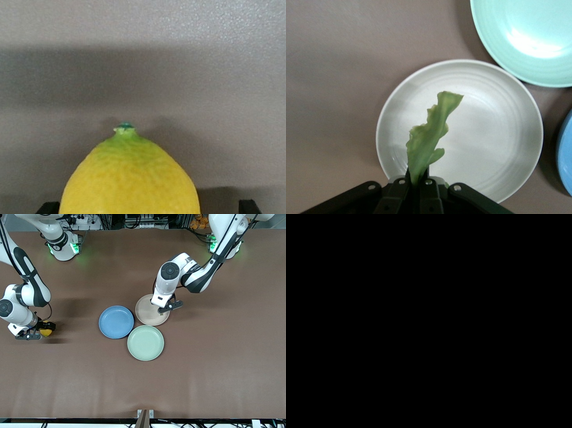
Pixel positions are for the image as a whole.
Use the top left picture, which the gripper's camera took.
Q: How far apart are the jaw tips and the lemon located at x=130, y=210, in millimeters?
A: roughly 67mm
